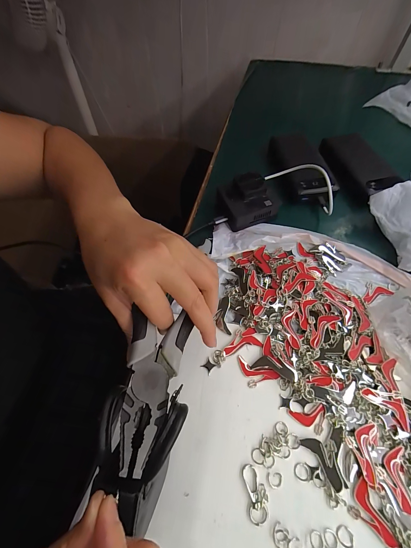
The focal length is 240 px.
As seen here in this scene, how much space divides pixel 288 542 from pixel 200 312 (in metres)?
0.20

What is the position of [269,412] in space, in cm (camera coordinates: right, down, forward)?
(6.4, 13.9, 24.2)

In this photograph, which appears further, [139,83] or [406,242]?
[139,83]

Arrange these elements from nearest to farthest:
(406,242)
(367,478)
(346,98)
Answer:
(367,478) → (406,242) → (346,98)

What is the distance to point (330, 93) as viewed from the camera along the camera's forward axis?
650 mm

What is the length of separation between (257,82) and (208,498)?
32.55 inches

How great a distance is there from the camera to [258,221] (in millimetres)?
361

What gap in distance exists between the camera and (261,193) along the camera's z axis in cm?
34.9

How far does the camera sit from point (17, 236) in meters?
0.39

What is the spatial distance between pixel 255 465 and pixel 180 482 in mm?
70

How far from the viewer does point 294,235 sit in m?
0.34

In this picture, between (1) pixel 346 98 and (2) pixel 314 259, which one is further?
(1) pixel 346 98

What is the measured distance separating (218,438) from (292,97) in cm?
81.2

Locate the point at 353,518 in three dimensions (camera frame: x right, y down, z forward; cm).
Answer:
(12.4, 20.5, 20.1)

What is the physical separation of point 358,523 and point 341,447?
5.2cm

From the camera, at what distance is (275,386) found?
253 millimetres

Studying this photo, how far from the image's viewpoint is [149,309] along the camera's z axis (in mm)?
175

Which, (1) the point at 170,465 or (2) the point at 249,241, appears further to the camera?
(2) the point at 249,241

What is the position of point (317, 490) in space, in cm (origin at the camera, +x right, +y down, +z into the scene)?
(9.8, 19.0, 21.0)

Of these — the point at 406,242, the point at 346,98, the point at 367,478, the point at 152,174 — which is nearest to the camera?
the point at 367,478

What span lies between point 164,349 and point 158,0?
98.6 centimetres

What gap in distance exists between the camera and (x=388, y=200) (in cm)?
32.2

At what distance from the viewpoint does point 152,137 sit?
2.814 feet
